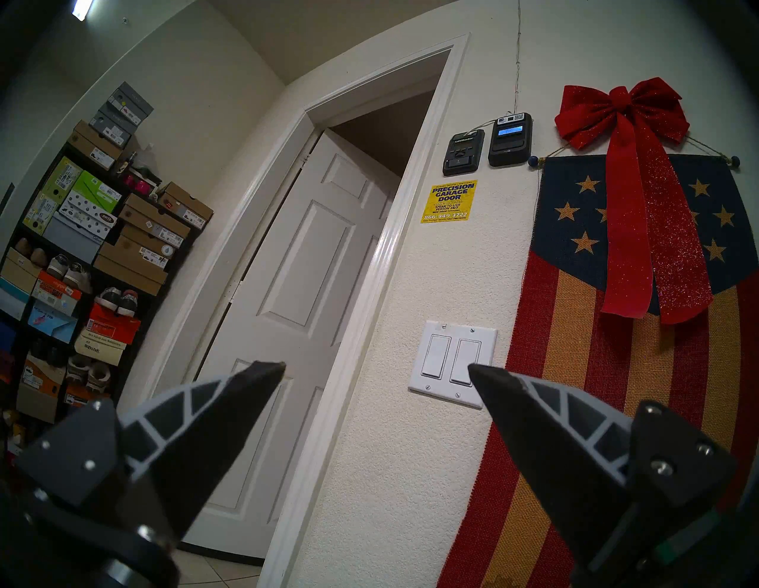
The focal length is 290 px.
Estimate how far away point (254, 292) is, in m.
1.161
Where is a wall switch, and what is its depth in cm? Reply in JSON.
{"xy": [449, 346], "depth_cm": 42.8}
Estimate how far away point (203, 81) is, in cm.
146.8
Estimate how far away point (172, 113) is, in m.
1.351
